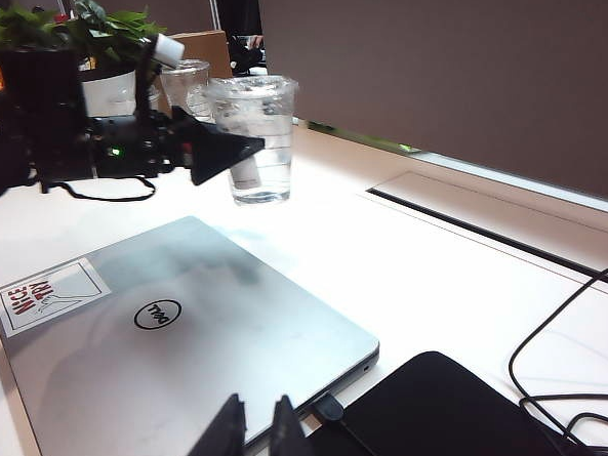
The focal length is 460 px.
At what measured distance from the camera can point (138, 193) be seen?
2.333ft

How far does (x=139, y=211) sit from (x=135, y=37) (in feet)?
1.30

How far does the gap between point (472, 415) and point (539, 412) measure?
4.6 cm

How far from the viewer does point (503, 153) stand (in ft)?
2.01

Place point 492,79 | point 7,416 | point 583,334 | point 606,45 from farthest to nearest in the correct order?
point 492,79 → point 606,45 → point 583,334 → point 7,416

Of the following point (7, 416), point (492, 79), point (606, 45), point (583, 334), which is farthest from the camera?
point (492, 79)

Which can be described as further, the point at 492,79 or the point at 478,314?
the point at 492,79

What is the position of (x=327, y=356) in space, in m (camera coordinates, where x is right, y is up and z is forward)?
(0.018, -0.096, 0.348)

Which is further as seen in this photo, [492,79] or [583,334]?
[492,79]

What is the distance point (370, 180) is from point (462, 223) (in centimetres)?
17.5

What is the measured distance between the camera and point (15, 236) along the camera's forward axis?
617 mm

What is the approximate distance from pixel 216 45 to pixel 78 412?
87.3cm

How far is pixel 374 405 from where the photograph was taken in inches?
12.64

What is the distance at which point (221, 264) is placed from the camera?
476mm

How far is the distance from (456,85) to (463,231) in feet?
0.72

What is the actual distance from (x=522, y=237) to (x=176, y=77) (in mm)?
632

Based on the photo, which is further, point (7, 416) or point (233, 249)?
point (233, 249)

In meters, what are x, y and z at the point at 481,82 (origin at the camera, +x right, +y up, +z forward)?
(0.226, 0.185, 0.598)

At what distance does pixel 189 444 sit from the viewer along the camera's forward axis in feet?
0.96

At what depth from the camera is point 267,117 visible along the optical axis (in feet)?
1.42

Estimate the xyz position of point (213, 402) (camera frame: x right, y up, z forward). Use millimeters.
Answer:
(-62, -120, 320)

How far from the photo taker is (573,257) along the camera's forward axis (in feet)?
1.54

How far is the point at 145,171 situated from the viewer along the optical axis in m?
0.42
